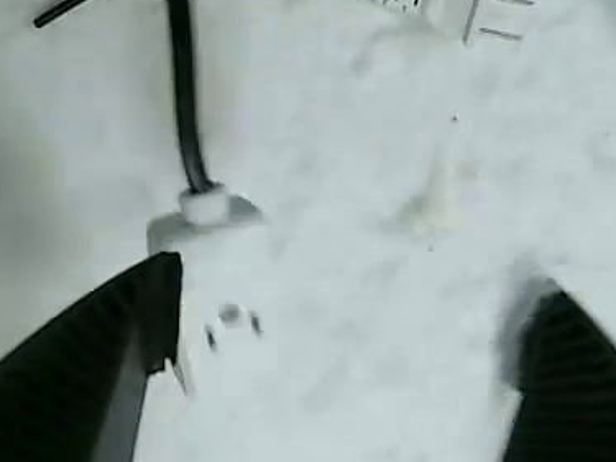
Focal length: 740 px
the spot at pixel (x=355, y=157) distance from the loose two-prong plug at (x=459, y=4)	67 mm
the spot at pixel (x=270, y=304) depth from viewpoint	279 mm
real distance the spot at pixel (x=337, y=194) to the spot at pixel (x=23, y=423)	197 mm
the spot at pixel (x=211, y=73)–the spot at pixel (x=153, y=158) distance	37 mm
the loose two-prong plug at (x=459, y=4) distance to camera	277 mm
